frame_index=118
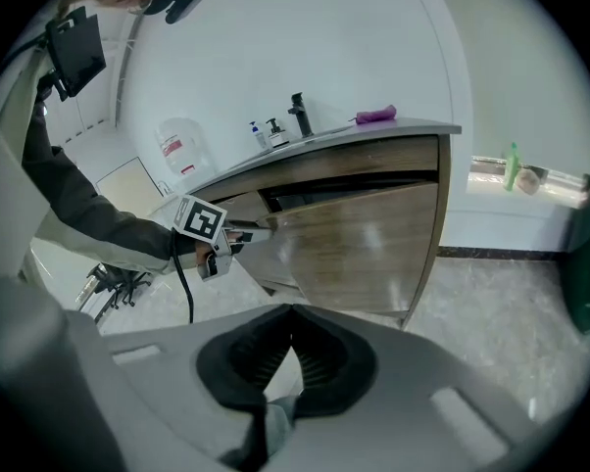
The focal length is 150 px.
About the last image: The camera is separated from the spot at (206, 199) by four hundred eighty-nine millimetres.
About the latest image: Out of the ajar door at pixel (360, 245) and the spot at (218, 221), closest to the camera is the spot at (218, 221).
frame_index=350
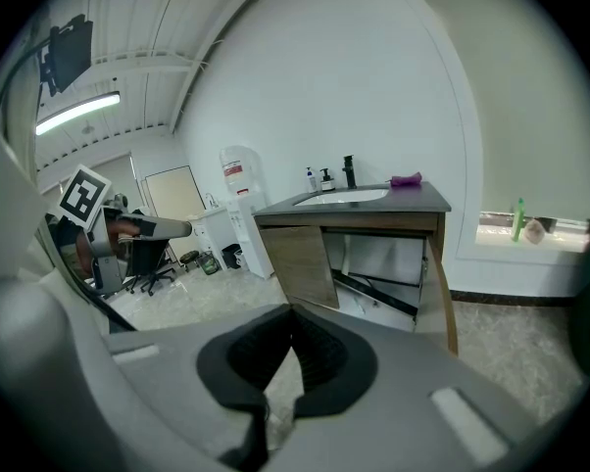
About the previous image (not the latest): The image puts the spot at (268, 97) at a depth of five hundred forty-one millimetres.
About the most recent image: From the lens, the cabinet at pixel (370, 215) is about four hundred five millimetres away.
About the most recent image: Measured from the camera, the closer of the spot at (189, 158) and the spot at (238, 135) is the spot at (238, 135).
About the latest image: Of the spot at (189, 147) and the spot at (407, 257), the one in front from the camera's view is the spot at (407, 257).
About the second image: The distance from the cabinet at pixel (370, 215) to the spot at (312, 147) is six hundred ninety-eight millimetres.
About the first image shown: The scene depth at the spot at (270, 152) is six hundred thirty-eight millimetres.
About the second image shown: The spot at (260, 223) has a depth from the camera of seven hundred sixty-five millimetres.
